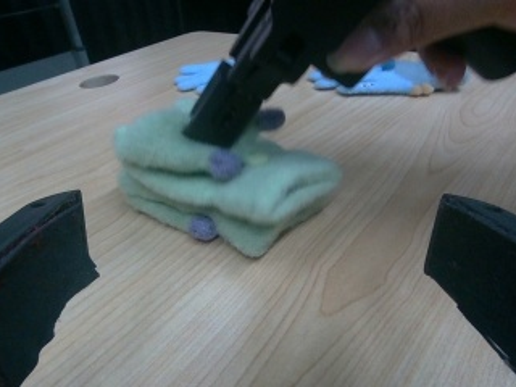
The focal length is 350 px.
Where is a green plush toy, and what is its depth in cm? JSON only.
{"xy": [234, 194], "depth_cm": 16.9}
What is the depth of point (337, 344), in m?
0.14
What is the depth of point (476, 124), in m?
0.26
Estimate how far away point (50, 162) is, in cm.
28.2
